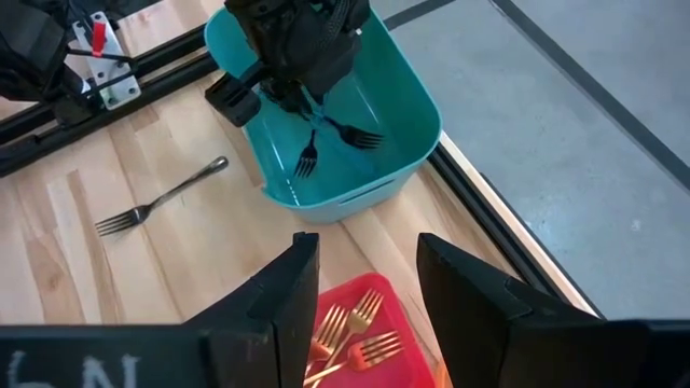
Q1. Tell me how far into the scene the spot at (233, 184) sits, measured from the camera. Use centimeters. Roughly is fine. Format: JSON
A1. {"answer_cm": 45}

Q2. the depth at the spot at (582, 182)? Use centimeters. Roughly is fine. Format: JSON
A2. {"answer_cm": 130}

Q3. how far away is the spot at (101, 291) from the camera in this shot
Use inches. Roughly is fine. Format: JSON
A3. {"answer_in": 16}

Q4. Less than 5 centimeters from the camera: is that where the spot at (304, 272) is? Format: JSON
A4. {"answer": false}

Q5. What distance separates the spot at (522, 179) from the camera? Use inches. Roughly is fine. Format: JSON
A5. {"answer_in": 52}

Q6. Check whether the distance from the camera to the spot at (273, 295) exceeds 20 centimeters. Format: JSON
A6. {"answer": false}

